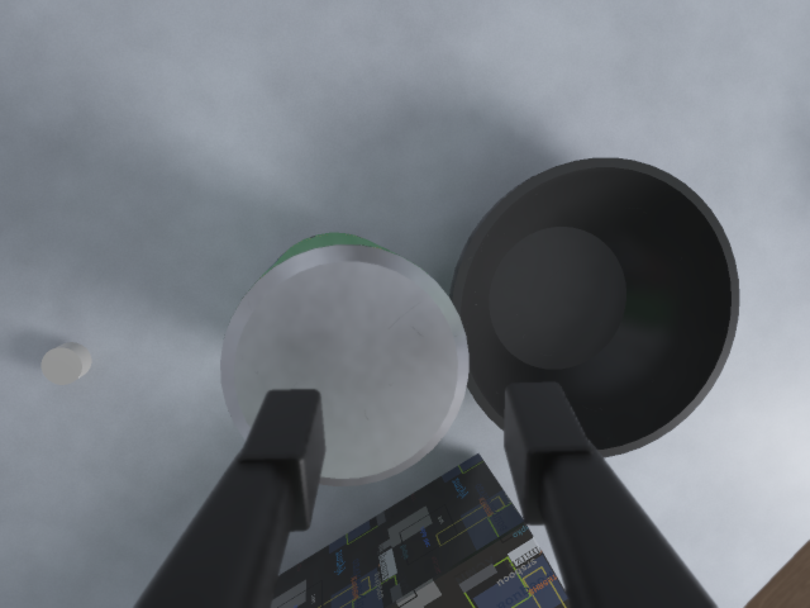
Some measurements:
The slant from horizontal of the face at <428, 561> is 90 deg.
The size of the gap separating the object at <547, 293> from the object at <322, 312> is 1.1 centimeters.
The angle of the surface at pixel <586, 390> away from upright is 42 deg.
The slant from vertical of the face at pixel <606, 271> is 90 deg.
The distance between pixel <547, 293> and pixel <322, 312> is 16.1 centimeters.
